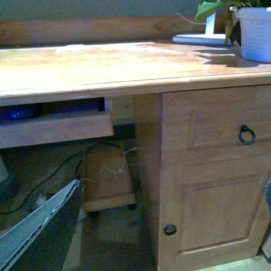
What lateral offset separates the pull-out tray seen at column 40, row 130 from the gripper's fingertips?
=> left: 20.6 centimetres
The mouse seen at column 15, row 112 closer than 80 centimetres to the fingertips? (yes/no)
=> yes
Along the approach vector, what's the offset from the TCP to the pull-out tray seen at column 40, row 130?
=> about 27.0 centimetres
